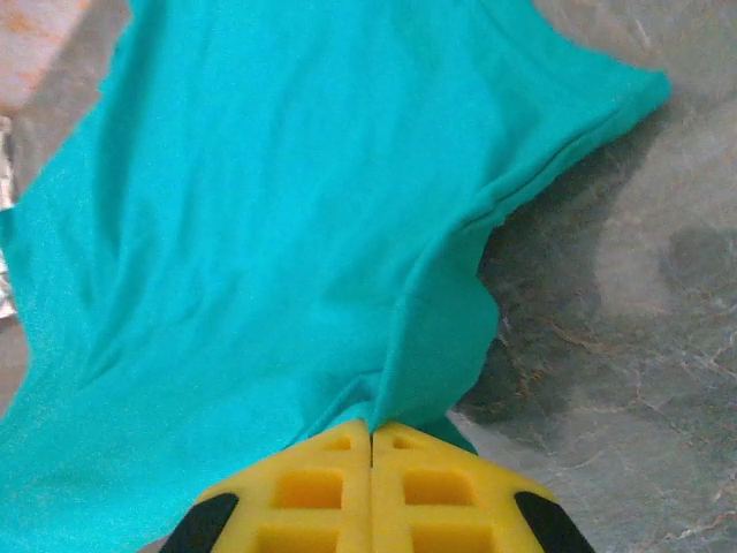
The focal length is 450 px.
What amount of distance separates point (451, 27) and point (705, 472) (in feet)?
0.628

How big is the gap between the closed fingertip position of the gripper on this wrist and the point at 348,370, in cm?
11.3

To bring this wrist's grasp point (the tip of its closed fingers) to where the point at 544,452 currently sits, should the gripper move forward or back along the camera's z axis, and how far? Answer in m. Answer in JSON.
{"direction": "forward", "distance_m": 0.080}

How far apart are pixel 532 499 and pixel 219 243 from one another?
256mm

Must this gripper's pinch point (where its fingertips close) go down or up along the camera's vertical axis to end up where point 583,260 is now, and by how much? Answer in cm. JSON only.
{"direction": "up", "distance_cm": 4.0}

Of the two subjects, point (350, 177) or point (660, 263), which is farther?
point (350, 177)

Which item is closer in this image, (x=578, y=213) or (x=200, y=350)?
(x=578, y=213)

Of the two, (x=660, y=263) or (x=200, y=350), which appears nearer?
(x=660, y=263)

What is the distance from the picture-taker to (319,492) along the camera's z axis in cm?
7.1

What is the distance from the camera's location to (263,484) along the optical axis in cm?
6.6

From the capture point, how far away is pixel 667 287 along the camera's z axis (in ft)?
0.491

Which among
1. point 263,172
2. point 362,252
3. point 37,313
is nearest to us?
point 362,252

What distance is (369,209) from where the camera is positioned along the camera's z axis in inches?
8.48

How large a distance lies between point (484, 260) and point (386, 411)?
0.108 meters

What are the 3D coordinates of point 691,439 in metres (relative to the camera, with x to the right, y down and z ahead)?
(0.104, 0.055, 0.146)

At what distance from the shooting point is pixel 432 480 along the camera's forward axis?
0.071 meters

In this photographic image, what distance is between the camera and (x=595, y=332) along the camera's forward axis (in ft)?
0.533

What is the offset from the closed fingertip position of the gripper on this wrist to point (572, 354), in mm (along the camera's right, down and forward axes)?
(74, -5, 74)

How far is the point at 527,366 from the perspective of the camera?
0.177 m

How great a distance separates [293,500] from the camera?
2.81 inches

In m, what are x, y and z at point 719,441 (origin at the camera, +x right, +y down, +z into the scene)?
(0.110, 0.054, 0.142)

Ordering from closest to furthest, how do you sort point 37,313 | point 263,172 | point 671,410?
point 671,410 → point 263,172 → point 37,313

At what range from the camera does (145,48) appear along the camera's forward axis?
323 mm

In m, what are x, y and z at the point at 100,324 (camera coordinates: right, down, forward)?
(-0.214, 0.040, 0.351)

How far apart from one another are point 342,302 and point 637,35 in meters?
0.157

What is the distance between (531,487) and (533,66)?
0.523ft

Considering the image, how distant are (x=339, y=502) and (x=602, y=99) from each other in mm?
153
